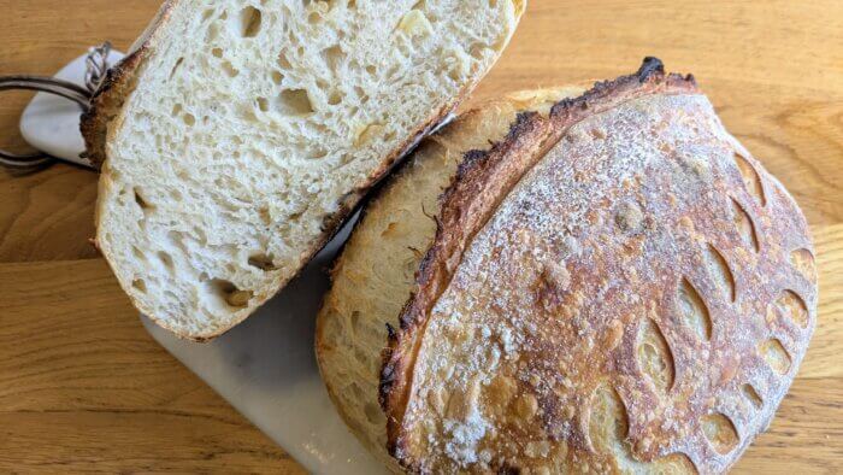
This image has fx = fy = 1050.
the cut loaf of bread at (577, 294), width
a: 7 inches
b: 4 inches
c: 24 inches
d: 13 inches
a
Range to the cut loaf of bread at (577, 294)?
a: 15 inches
b: 4 inches
c: 8 inches
d: 2 inches
a
